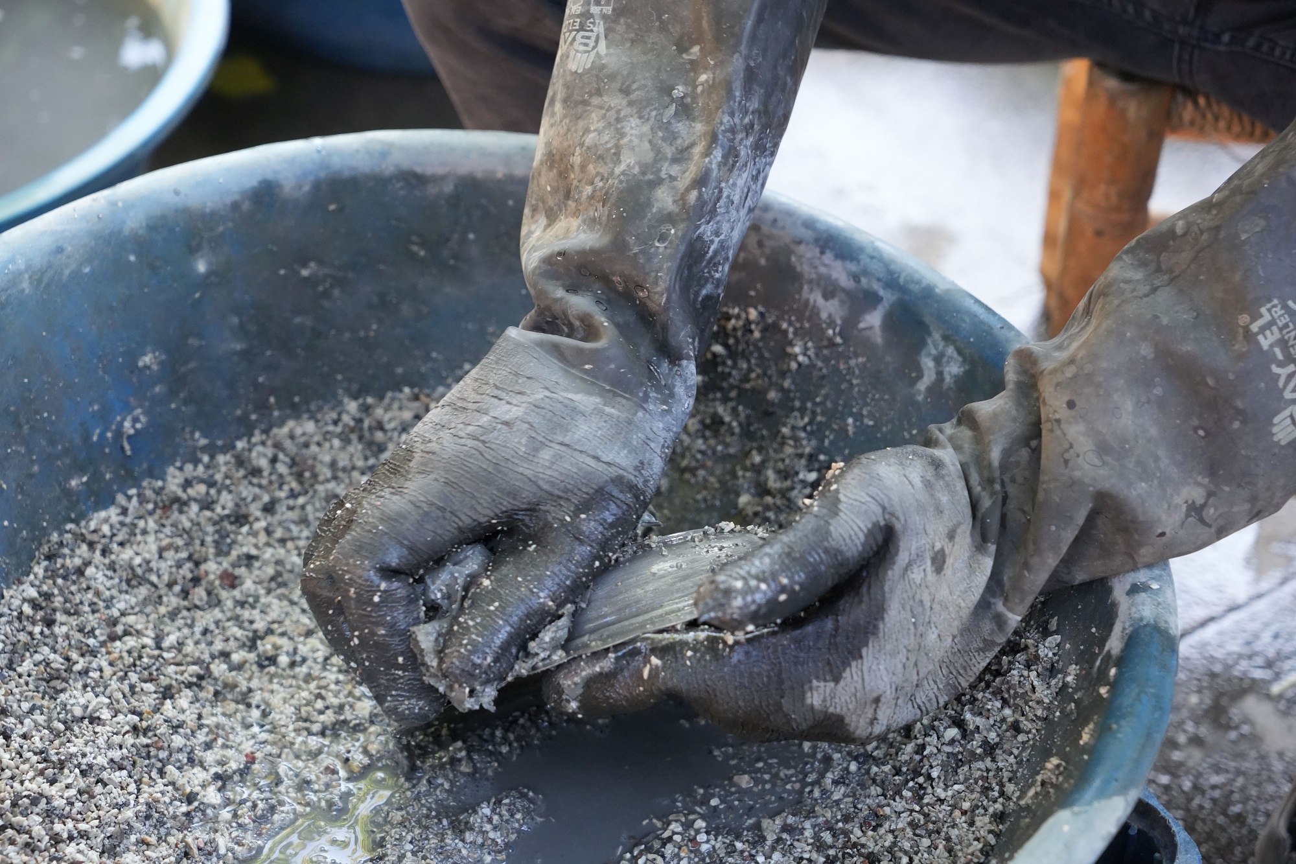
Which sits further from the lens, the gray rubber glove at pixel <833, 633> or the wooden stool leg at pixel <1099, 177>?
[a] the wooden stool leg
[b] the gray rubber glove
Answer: [a] the wooden stool leg
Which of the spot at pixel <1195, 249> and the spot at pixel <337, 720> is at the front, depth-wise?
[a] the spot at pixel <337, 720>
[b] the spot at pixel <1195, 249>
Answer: [b] the spot at pixel <1195, 249>
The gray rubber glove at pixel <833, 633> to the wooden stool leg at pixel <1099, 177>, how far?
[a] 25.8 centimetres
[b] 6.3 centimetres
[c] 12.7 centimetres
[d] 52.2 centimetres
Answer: [d] 52.2 centimetres
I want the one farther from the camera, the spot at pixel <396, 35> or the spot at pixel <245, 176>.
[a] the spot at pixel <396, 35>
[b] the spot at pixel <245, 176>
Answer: [a] the spot at pixel <396, 35>
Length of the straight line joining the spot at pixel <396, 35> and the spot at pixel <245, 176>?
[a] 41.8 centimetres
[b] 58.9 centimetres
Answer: [b] 58.9 centimetres
